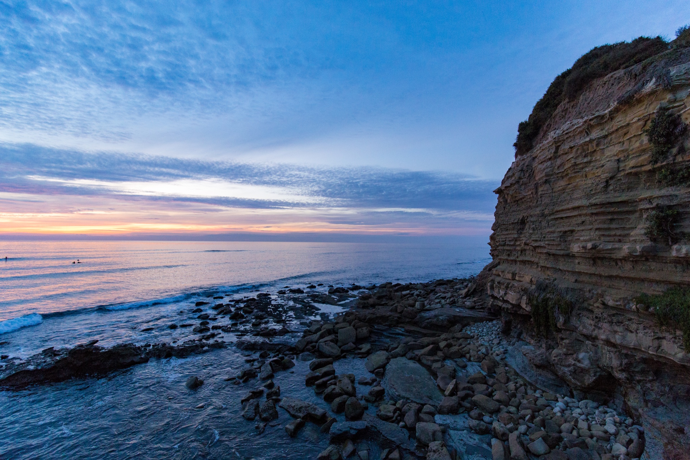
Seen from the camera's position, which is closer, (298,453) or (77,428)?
(298,453)

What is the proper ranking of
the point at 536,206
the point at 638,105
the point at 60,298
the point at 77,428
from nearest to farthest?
the point at 638,105 → the point at 77,428 → the point at 536,206 → the point at 60,298

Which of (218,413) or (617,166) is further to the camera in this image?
(218,413)

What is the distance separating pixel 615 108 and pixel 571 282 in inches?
221

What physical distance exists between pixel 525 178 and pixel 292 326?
56.1ft

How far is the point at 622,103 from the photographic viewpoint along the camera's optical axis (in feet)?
28.5

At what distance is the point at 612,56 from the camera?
11.2 m

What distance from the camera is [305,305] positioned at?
28250 millimetres

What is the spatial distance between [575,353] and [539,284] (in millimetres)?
3018

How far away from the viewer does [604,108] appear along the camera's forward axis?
372 inches

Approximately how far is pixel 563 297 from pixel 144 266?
230 ft

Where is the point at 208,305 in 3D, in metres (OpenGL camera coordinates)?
(-13.54, -7.45, -29.78)

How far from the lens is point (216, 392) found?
40.2 ft

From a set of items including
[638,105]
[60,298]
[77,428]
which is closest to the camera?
[638,105]

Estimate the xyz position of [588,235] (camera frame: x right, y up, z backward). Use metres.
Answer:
(7.80, -0.18, -9.61)

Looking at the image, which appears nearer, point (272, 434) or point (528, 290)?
point (272, 434)

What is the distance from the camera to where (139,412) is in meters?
10.9

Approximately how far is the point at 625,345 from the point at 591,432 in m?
2.44

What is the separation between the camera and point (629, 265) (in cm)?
824

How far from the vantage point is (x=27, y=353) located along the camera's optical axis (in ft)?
54.3

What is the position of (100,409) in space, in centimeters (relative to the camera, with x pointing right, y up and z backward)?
(-908, -666, -1114)

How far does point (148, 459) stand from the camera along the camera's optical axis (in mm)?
8609

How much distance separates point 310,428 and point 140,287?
3810cm
